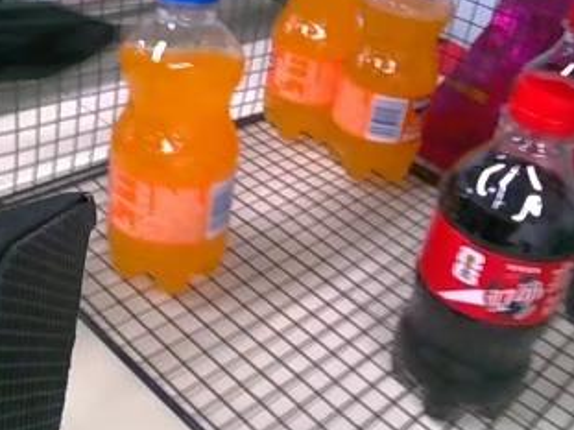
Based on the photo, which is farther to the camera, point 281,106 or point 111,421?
point 281,106

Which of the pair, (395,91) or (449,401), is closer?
(449,401)

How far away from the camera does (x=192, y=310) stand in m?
0.368

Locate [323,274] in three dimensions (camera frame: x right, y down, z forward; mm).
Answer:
(21, 32, 408)

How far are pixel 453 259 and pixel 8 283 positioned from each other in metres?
0.239

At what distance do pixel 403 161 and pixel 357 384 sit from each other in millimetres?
179

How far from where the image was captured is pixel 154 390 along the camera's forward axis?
324 millimetres

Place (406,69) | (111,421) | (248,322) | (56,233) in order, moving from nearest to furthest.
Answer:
(56,233), (111,421), (248,322), (406,69)

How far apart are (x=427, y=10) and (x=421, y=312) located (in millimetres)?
193

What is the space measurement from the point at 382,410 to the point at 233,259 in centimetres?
11.9

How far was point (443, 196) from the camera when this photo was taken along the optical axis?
0.297 meters

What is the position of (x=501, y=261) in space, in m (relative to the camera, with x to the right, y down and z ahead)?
(0.082, 0.017, 0.281)

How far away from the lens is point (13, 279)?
2.90 inches

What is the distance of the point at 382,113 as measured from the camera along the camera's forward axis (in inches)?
17.76

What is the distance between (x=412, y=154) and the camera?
18.86 inches

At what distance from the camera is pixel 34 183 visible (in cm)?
43.1

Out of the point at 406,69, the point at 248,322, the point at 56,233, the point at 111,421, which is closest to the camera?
the point at 56,233

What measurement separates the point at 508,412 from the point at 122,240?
20.4cm

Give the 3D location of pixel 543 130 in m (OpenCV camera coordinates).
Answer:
(0.094, -0.032, 0.268)

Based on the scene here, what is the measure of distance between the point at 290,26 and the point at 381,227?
147 mm

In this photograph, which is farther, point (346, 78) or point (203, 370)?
point (346, 78)

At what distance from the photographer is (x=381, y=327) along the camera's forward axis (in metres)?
0.382

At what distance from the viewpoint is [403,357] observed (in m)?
0.339
